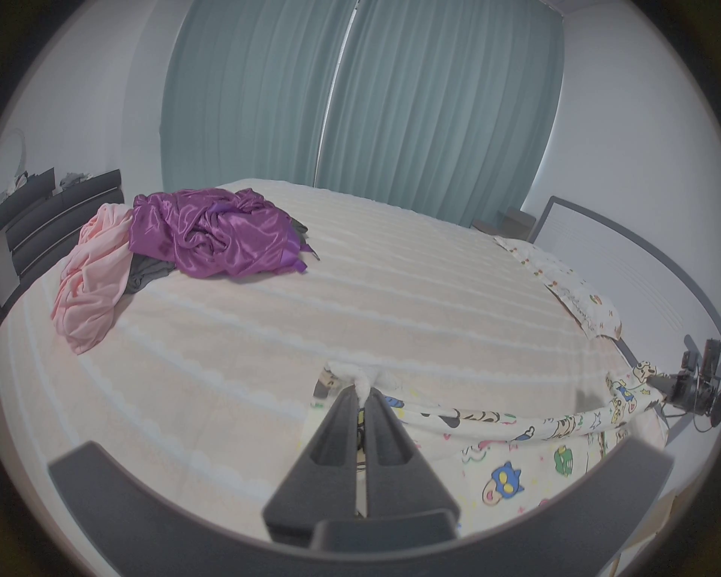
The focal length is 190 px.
The spot at (x=459, y=319) lies at roughly three hundred eighteen millimetres from the camera.
As for the spot at (x=298, y=166) and the spot at (x=248, y=396), the farther away is the spot at (x=298, y=166).
Comparing the spot at (x=367, y=351) with the spot at (x=485, y=250), the nearer to the camera is the spot at (x=367, y=351).
From the viewpoint of this photo, the spot at (x=217, y=399) is one hundred forty-two millimetres away.
The camera sees the spot at (x=310, y=227) at a depth of five hundred sixteen millimetres.
A string stretched from the spot at (x=485, y=250) to the spot at (x=459, y=319) would measure six hundred twenty-two millimetres.
